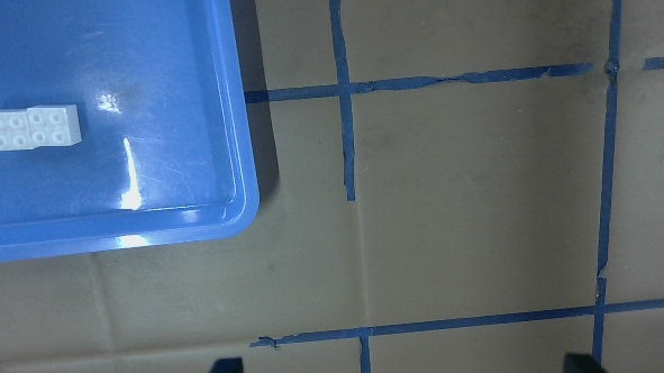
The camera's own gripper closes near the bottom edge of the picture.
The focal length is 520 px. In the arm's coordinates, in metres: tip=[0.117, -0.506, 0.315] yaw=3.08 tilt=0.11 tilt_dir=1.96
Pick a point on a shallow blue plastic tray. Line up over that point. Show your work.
Shallow blue plastic tray: pixel (116, 18)
Going straight down, the gripper lands at: (358, 170)
Error right in the picture ≈ -0.197 m
Error up in the picture ≈ 0.136 m
Picture right, in the arm's axes = (cos(yaw), sin(yaw)) = (cos(3.08), sin(3.08)) = (-0.998, 0.062)
Picture up, in the arm's axes = (-sin(yaw), cos(yaw)) = (-0.062, -0.998)
Move = error right × picture right + error up × picture up = -0.197 × (-0.998, 0.062) + 0.136 × (-0.062, -0.998) = (0.188, -0.148) m
Target = tip + move = (0.117, -0.506) + (0.188, -0.148) = (0.305, -0.654) m
Distance to move = √(0.188² + (-0.148)²) = 0.239 m
Lined up before the move (within 0.02 m)? 0.239 ≥ 0.02, so no
